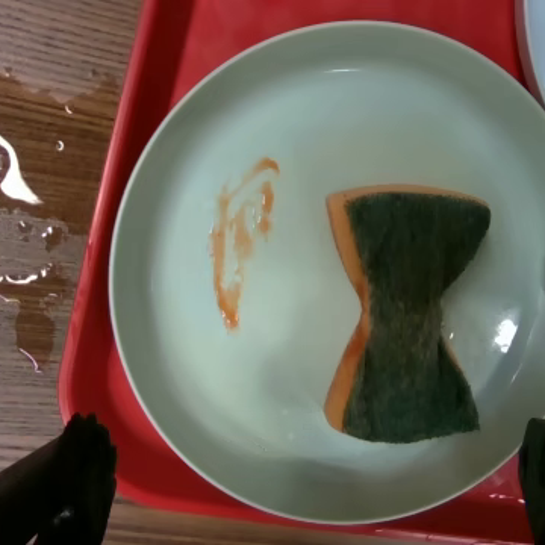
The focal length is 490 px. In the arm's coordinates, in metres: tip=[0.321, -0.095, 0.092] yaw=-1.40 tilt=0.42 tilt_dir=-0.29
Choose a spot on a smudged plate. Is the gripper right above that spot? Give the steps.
Smudged plate: at (285, 377)
Going straight down, the gripper lands at: (264, 340)
Gap right in the picture ≈ 0.008 m
Gap up in the picture ≈ -0.016 m
Picture right, in the arm's axes = (cos(yaw), sin(yaw)) = (cos(-1.40), sin(-1.40)) = (0.170, -0.985)
Picture up, in the arm's axes = (-sin(yaw), cos(yaw)) = (0.985, 0.170)
Move = gap right · picture right + gap up · picture up = 0.008 · (0.170, -0.985) + (-0.016) · (0.985, 0.170) = (-0.014, -0.011) m
Goal = tip + move = (0.321, -0.095) + (-0.014, -0.011) = (0.307, -0.106) m
Length of the move = √((-0.014)² + (-0.011)²) = 0.018 m
Lined up (within 0.02 m)? 0.018 < 0.02, so yes
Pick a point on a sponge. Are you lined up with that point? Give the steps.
Sponge: at (407, 317)
Going straight down, the gripper lands at: (264, 340)
Gap right in the picture ≈ 0.044 m
Gap up in the picture ≈ 0.015 m
Picture right, in the arm's axes = (cos(yaw), sin(yaw)) = (cos(-1.40), sin(-1.40)) = (0.170, -0.985)
Picture up, in the arm's axes = (-sin(yaw), cos(yaw)) = (0.985, 0.170)
Move = gap right · picture right + gap up · picture up = 0.044 · (0.170, -0.985) + 0.015 · (0.985, 0.170) = (0.022, -0.041) m
Goal = tip + move = (0.321, -0.095) + (0.022, -0.041) = (0.343, -0.136) m
Length of the move = √(0.022² + (-0.041)²) = 0.047 m
Lined up (within 0.02 m)? 0.047 ≥ 0.02, so no
